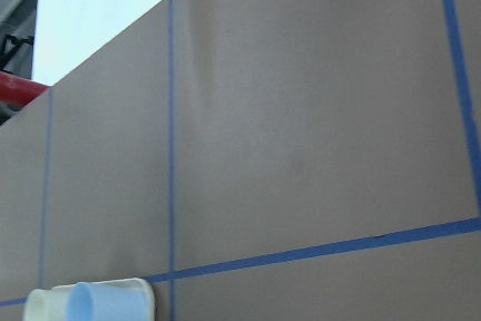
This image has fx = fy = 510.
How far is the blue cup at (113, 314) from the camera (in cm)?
60.4
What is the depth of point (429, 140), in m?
0.42
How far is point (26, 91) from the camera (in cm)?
114.2
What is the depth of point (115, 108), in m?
0.79
